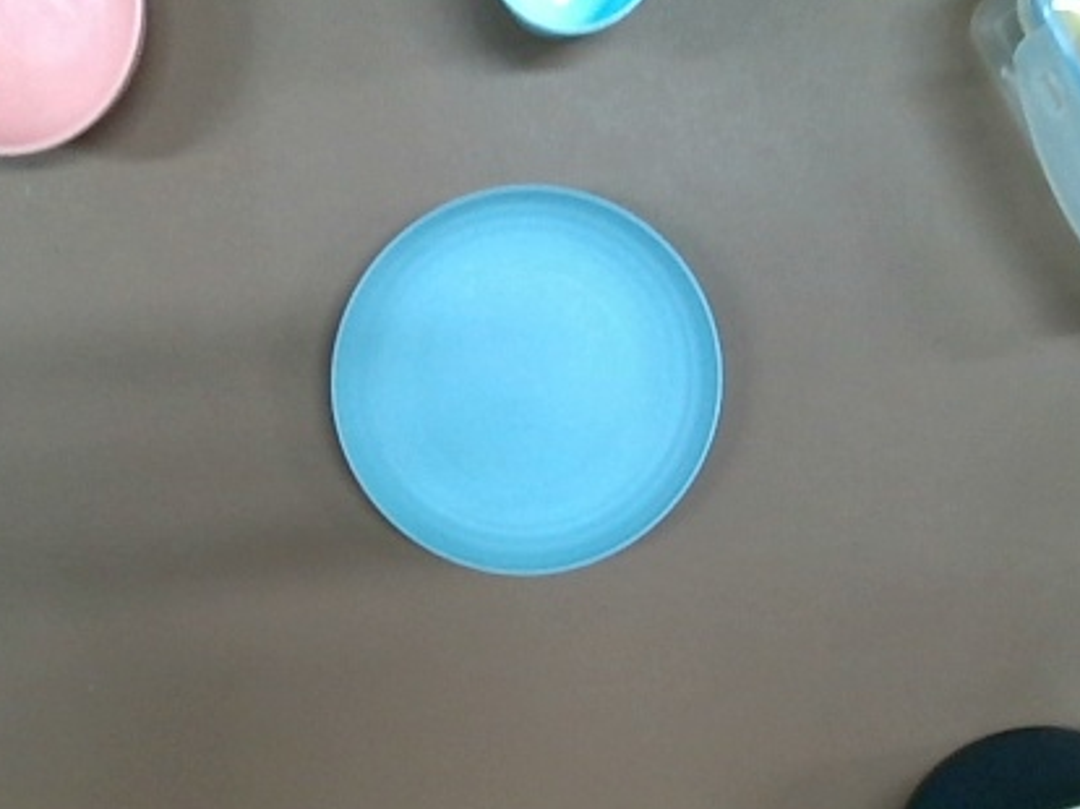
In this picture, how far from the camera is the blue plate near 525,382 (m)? about 0.530 m
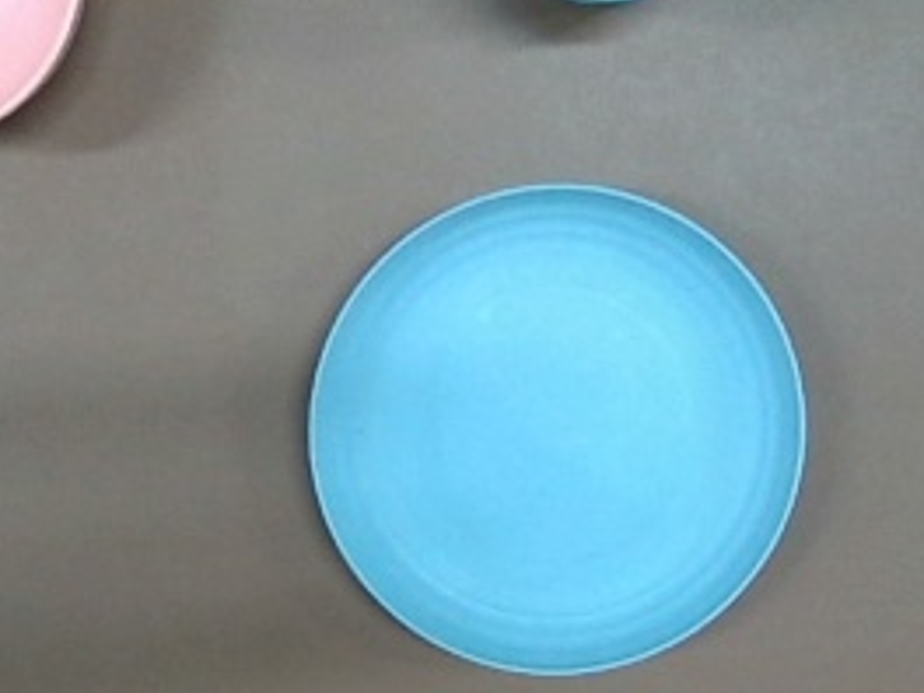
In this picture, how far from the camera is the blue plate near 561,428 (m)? about 0.560 m
